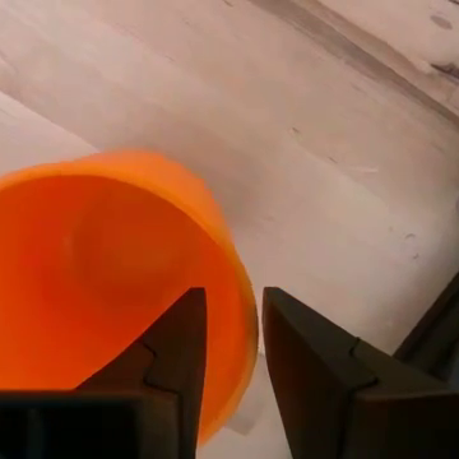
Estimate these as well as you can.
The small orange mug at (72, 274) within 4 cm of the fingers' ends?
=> no
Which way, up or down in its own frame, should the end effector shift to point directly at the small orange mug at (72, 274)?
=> down
